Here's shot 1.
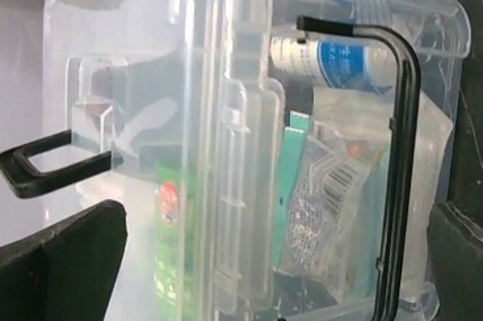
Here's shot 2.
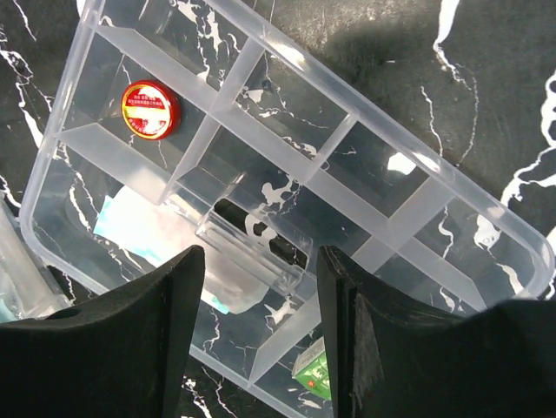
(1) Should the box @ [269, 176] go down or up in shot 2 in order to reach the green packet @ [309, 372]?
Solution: down
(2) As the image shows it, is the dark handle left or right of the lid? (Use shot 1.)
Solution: right
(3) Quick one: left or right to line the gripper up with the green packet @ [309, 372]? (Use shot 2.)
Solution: right
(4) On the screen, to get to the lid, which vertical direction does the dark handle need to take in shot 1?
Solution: up
